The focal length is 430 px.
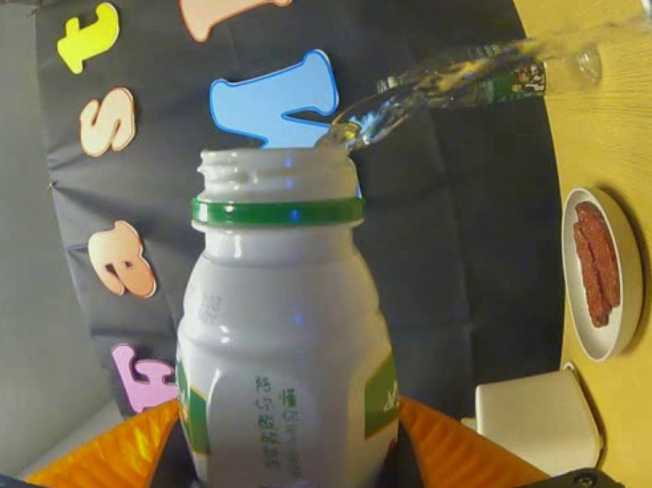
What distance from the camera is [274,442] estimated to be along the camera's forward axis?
0.09m

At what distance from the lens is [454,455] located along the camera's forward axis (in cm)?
9.5

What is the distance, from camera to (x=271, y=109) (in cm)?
81.3

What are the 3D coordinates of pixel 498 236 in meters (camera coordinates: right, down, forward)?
(0.313, -0.013, 0.747)

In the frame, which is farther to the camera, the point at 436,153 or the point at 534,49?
the point at 436,153

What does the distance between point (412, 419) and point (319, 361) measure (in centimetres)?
5.2

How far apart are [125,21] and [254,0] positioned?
345 millimetres

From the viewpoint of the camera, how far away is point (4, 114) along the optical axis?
47.04 inches

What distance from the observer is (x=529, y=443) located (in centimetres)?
37.4

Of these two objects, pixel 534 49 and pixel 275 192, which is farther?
pixel 534 49

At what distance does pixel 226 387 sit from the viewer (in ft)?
0.28

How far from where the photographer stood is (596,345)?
366 millimetres

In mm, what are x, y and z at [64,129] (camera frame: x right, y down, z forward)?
(-716, -358, 1005)

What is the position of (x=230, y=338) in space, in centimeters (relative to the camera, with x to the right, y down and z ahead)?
(-1.9, 2.2, 8.4)

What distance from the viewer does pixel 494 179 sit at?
28.40 inches

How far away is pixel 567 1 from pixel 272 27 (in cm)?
58.2

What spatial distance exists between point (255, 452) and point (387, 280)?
2.522ft

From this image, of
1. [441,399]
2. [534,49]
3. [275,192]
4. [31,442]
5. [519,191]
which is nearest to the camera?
[275,192]

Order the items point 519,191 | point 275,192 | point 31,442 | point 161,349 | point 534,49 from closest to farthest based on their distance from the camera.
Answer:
1. point 275,192
2. point 534,49
3. point 519,191
4. point 161,349
5. point 31,442

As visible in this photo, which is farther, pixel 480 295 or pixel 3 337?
pixel 3 337

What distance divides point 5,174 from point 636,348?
1.76 meters

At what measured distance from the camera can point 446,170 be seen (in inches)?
29.32

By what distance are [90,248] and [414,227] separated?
2.963 ft
